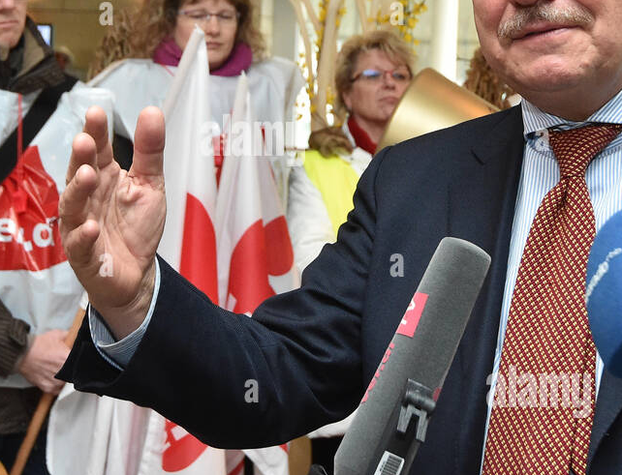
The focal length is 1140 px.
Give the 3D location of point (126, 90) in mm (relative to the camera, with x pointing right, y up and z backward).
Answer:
(-484, 386, -2957)

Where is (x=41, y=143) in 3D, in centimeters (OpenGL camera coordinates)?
(-59, 20, -244)

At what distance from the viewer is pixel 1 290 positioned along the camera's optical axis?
2.40 metres

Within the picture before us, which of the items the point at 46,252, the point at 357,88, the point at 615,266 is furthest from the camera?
the point at 357,88

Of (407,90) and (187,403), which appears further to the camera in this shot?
(407,90)

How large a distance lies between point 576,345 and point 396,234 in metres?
0.28

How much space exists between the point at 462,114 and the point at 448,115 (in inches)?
1.5

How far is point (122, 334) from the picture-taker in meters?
1.10

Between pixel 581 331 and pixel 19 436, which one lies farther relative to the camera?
pixel 19 436

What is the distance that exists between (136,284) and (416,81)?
1.61 metres

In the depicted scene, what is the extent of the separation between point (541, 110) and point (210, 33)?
6.11 feet

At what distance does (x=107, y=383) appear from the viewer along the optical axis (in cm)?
111

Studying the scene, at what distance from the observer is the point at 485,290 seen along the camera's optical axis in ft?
4.12

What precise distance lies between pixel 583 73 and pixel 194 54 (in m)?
1.52

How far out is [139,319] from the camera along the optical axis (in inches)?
43.3

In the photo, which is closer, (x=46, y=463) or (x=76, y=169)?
(x=76, y=169)

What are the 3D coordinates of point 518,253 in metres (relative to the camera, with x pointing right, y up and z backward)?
(0.23, -0.02, -1.27)

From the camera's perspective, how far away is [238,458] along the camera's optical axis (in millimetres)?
2608

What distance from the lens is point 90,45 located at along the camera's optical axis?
15419mm

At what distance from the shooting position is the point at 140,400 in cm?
113

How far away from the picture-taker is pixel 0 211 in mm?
2366

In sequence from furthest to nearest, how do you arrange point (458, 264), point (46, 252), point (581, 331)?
point (46, 252) → point (581, 331) → point (458, 264)

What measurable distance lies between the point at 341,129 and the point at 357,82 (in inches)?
6.4
